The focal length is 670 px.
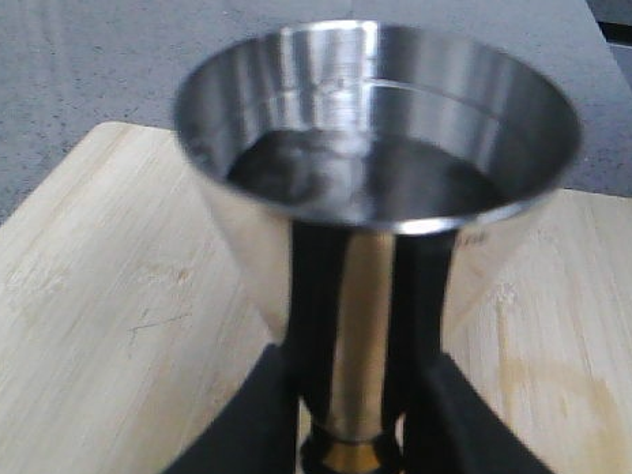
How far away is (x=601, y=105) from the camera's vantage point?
441mm

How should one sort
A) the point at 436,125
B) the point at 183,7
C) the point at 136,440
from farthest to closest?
the point at 183,7, the point at 136,440, the point at 436,125

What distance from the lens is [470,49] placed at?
9.1 cm

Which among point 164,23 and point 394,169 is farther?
point 164,23

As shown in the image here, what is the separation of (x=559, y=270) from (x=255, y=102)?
20.4 cm

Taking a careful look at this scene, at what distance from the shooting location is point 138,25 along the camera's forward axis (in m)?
0.482

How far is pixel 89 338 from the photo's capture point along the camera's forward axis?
221 mm

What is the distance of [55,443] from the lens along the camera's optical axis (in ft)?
0.626

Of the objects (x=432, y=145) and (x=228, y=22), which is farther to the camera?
(x=228, y=22)

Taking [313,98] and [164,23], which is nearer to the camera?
[313,98]

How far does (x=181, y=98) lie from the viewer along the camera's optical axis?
8.0 cm

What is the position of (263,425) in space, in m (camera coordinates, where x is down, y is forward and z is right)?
(0.025, 0.092, -0.007)

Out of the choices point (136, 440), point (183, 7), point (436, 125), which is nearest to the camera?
point (436, 125)

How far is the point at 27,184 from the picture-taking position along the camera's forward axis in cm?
31.6

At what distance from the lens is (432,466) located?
3.85 inches

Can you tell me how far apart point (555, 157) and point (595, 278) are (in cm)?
20.2

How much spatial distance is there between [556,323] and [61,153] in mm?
246

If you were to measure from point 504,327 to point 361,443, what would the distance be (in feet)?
0.471

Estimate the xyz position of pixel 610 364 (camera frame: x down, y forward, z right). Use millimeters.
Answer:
(43, 227, 100)

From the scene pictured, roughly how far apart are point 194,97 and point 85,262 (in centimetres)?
18.2

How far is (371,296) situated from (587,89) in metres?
0.447

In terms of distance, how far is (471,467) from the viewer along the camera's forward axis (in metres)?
0.085

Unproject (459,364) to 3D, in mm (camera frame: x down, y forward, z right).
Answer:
(20, 105, 23)
